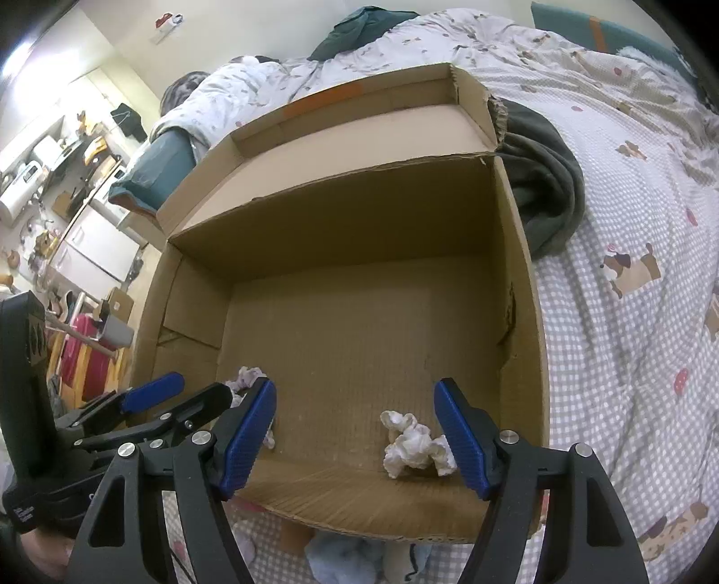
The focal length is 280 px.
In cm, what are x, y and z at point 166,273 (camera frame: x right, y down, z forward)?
(-18.1, -3.6, 21.6)

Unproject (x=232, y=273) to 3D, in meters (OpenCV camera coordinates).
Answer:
(-0.135, -0.041, 0.276)

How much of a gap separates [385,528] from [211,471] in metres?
0.07

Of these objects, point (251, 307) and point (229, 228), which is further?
point (251, 307)

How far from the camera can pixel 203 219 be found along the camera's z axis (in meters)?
0.20

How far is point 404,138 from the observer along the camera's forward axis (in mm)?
164

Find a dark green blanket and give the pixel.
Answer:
[548, 189]

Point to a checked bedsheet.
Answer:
[629,360]

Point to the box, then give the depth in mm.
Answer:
(521, 252), 102 mm

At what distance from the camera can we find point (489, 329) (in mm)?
186

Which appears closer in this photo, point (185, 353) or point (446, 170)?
point (446, 170)

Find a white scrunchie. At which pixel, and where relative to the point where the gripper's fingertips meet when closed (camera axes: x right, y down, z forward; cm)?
(415,445), offset (3.2, 4.0, 1.2)

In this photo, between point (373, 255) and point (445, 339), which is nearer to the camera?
point (445, 339)

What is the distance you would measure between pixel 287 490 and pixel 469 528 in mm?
98

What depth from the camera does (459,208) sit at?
163 millimetres

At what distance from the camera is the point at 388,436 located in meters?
0.18

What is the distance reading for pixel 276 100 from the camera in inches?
25.46

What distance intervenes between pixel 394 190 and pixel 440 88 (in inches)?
7.14

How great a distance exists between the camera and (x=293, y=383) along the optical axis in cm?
22.9

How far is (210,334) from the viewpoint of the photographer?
0.872ft

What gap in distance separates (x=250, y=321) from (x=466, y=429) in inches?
9.65
